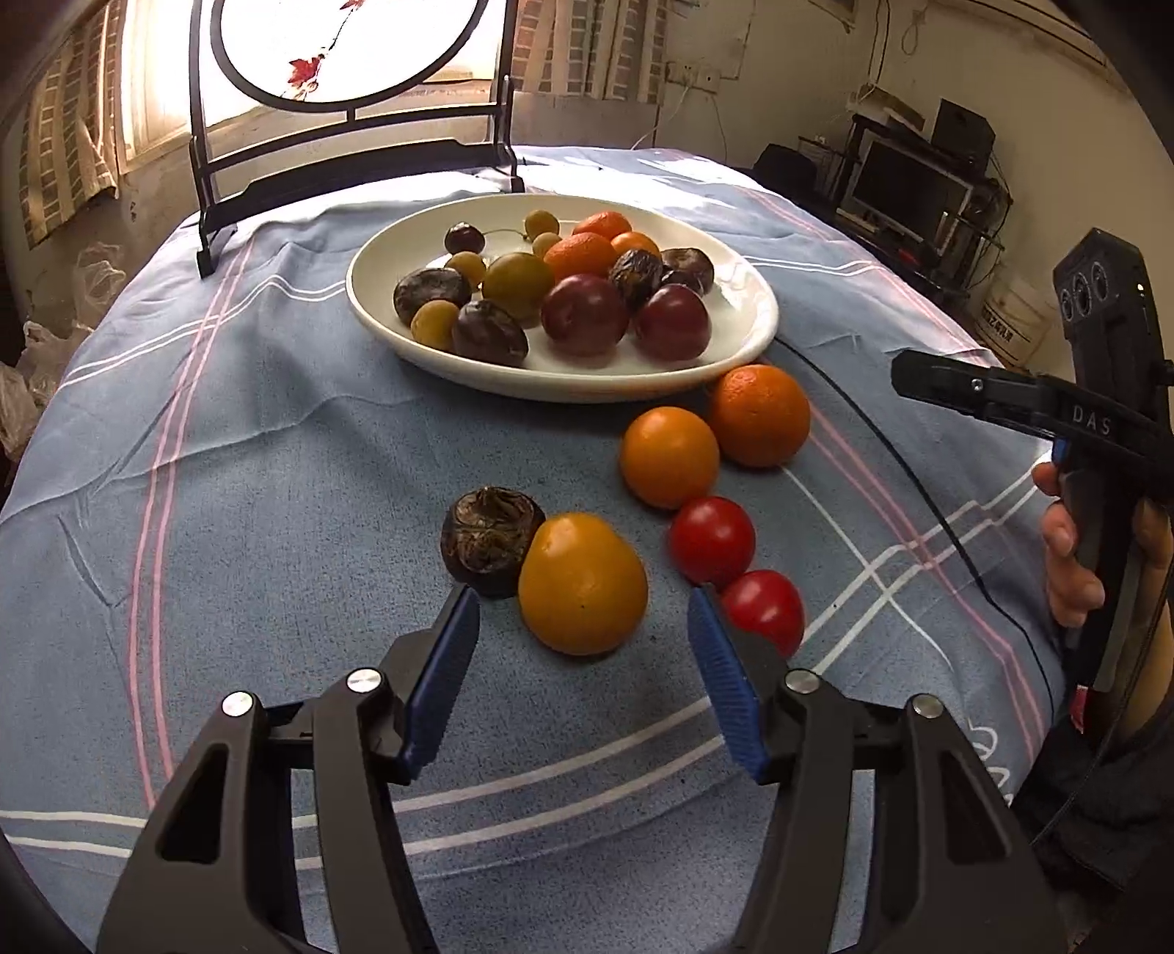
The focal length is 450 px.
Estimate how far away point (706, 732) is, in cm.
12.0
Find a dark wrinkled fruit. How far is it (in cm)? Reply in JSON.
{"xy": [486, 336], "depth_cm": 18.4}
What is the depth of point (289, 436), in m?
0.174
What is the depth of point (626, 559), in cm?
12.6
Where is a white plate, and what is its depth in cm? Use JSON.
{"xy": [743, 310], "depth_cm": 24.9}
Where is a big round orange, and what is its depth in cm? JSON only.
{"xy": [670, 459], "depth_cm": 15.3}
